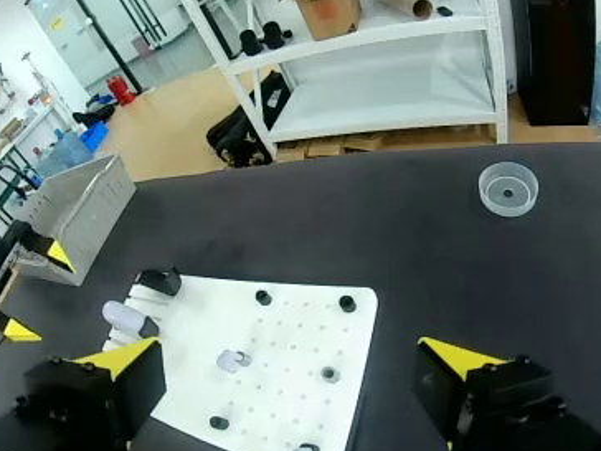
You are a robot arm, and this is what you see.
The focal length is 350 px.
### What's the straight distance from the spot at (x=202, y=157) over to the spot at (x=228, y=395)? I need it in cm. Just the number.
204.8

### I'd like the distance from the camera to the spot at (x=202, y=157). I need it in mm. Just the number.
2148

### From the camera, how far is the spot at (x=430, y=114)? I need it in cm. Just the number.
135.6

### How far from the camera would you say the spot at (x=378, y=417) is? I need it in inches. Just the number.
8.7

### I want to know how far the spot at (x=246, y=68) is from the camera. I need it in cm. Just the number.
138.8

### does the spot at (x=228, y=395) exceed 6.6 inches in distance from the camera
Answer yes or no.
Yes.

